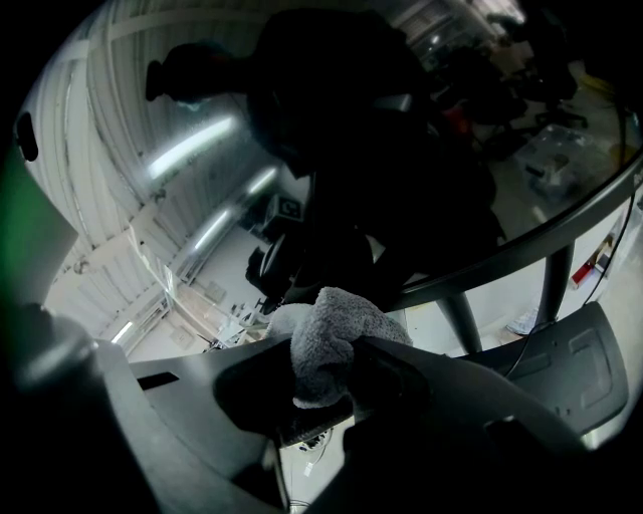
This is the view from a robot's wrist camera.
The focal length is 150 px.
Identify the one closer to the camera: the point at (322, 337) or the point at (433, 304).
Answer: the point at (322, 337)
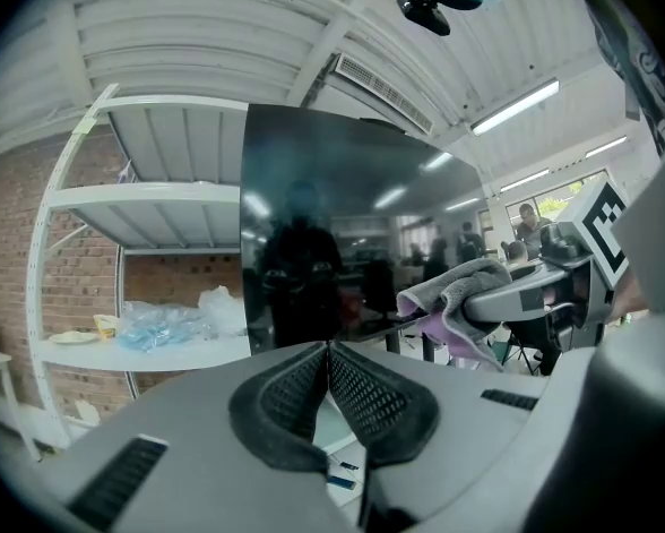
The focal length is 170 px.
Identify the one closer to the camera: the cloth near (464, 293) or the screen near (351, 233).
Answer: the cloth
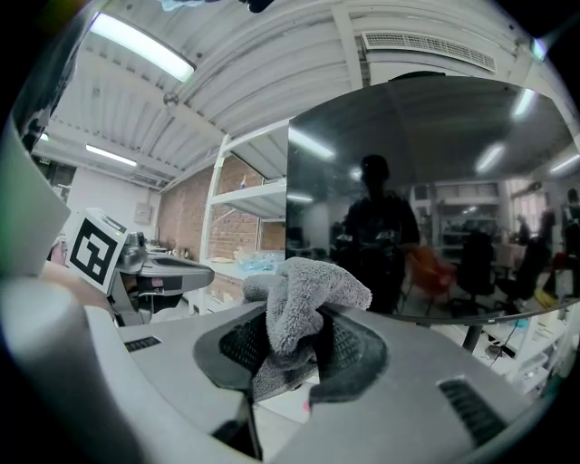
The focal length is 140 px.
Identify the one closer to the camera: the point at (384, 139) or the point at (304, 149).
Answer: the point at (384, 139)
